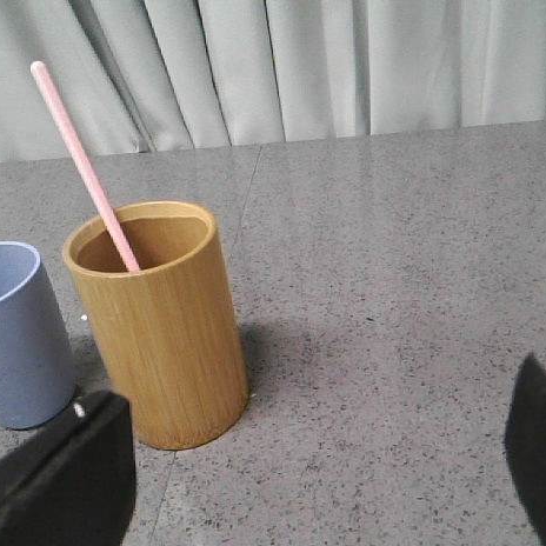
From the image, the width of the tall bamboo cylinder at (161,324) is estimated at 7.7 cm.
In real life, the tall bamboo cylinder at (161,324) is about 15.0 cm long.
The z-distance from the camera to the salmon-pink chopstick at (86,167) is 32.8 cm.
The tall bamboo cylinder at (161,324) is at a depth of 30.1 cm.
